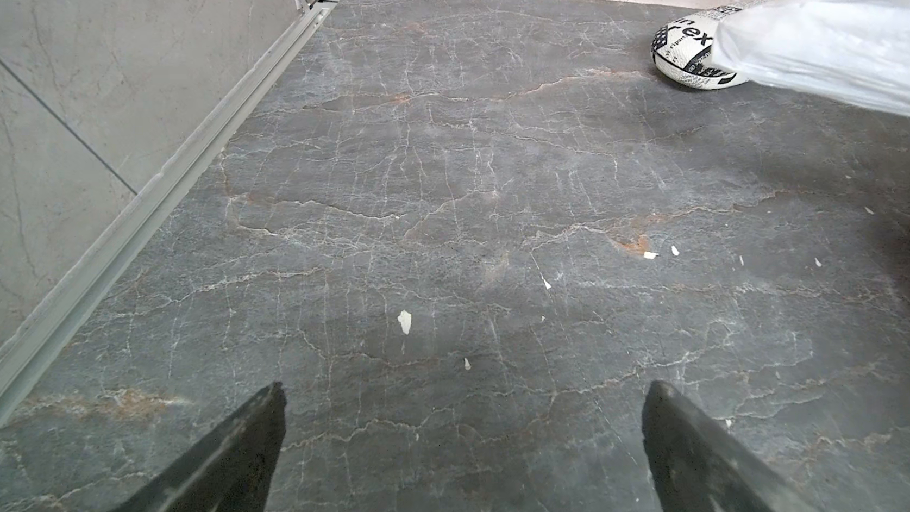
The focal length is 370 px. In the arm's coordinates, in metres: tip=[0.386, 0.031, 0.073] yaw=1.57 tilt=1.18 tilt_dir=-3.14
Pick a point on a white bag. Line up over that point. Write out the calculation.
White bag: pixel (876, 37)
Spot straight below the gripper: (464, 451)
Error right in the image ≈ 0.175 m
Error up in the image ≈ 0.127 m
Image right, in the arm's axes = (cos(yaw), sin(yaw)) = (cos(1.57), sin(1.57)) = (0.001, 1.000)
Image up, in the arm's axes = (-sin(yaw), cos(yaw)) = (-1.000, 0.001)
Move = error right · image right + error up · image up = 0.175 · (0.001, 1.000) + 0.127 · (-1.000, 0.001) = (-0.127, 0.175) m
Target = tip + move = (0.386, 0.031) + (-0.127, 0.175) = (0.259, 0.206) m
Distance to move = √((-0.127)² + 0.175²) = 0.216 m
Lined up already (within 0.02 m)? 0.216 ≥ 0.02, so no
